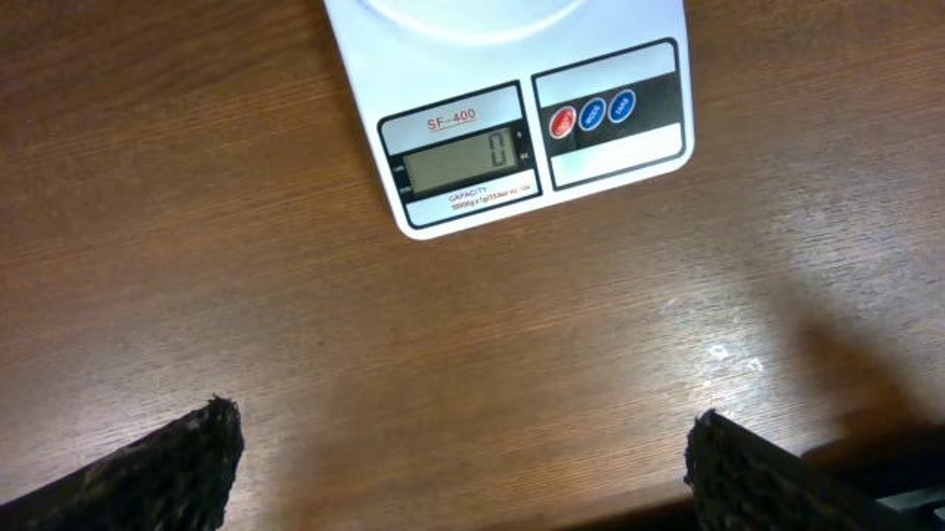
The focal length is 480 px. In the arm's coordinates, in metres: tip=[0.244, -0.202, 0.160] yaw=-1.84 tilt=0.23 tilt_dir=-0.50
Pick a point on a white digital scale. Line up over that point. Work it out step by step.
White digital scale: pixel (523, 95)
Spot straight below the gripper: (455, 256)
Offset right in the picture ≈ 0.031 m
Offset up in the picture ≈ 0.080 m
Picture right, in the arm's axes = (cos(yaw), sin(yaw)) = (cos(-1.84), sin(-1.84)) = (-0.266, -0.964)
Picture up, in the arm's axes = (-sin(yaw), cos(yaw)) = (0.964, -0.266)
Move = offset right · picture right + offset up · picture up = 0.031 · (-0.266, -0.964) + 0.080 · (0.964, -0.266) = (0.069, -0.051) m
Target = tip + move = (0.244, -0.202) + (0.069, -0.051) = (0.313, -0.253) m
Distance to move = √(0.069² + (-0.051)²) = 0.086 m
Already lined up (within 0.02 m)? 0.086 ≥ 0.02, so no
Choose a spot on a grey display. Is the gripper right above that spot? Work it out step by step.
Grey display: pixel (470, 157)
Spot straight below the gripper: (455, 256)
Offset right in the picture ≈ 0.006 m
Offset up in the picture ≈ 0.053 m
Picture right, in the arm's axes = (cos(yaw), sin(yaw)) = (cos(-1.84), sin(-1.84)) = (-0.266, -0.964)
Picture up, in the arm's axes = (-sin(yaw), cos(yaw)) = (0.964, -0.266)
Move = offset right · picture right + offset up · picture up = 0.006 · (-0.266, -0.964) + 0.053 · (0.964, -0.266) = (0.049, -0.020) m
Target = tip + move = (0.244, -0.202) + (0.049, -0.020) = (0.293, -0.222) m
Distance to move = √(0.049² + (-0.020)²) = 0.053 m
Lined up (within 0.02 m)? 0.053 ≥ 0.02, so no
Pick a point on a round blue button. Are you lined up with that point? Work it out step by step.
Round blue button: pixel (625, 101)
Spot straight below the gripper: (455, 256)
Offset right in the picture ≈ 0.080 m
Offset up in the picture ≈ 0.079 m
Picture right, in the arm's axes = (cos(yaw), sin(yaw)) = (cos(-1.84), sin(-1.84)) = (-0.266, -0.964)
Picture up, in the arm's axes = (-sin(yaw), cos(yaw)) = (0.964, -0.266)
Move = offset right · picture right + offset up · picture up = 0.080 · (-0.266, -0.964) + 0.079 · (0.964, -0.266) = (0.055, -0.098) m
Target = tip + move = (0.244, -0.202) + (0.055, -0.098) = (0.299, -0.300) m
Distance to move = √(0.055² + (-0.098)²) = 0.112 m
Lined up (within 0.02 m)? 0.112 ≥ 0.02, so no
